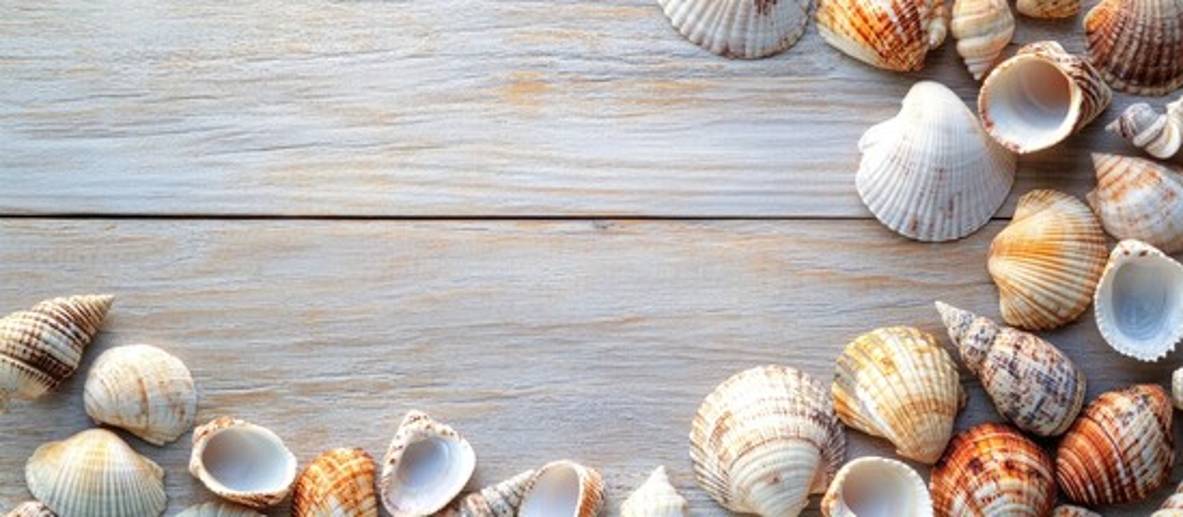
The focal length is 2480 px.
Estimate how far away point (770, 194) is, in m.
0.761
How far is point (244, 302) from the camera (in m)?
0.755
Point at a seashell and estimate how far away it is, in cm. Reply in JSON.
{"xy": [934, 169], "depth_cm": 74.9}
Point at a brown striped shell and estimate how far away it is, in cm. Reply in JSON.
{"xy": [1119, 449], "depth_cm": 73.6}
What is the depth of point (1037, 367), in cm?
74.0
